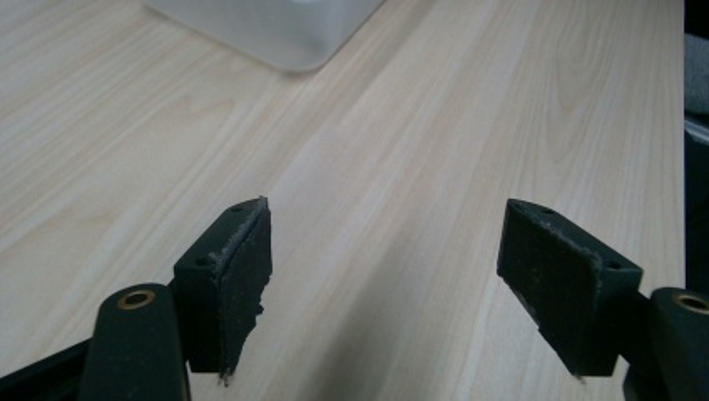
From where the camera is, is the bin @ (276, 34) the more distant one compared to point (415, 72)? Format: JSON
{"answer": false}
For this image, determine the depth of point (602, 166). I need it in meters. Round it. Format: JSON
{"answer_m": 0.20}
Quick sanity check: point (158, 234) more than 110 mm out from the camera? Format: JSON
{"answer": true}
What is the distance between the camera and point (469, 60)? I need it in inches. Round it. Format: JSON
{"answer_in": 9}
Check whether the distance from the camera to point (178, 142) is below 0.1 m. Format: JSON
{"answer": false}
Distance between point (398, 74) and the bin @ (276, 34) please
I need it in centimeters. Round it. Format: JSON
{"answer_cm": 8}
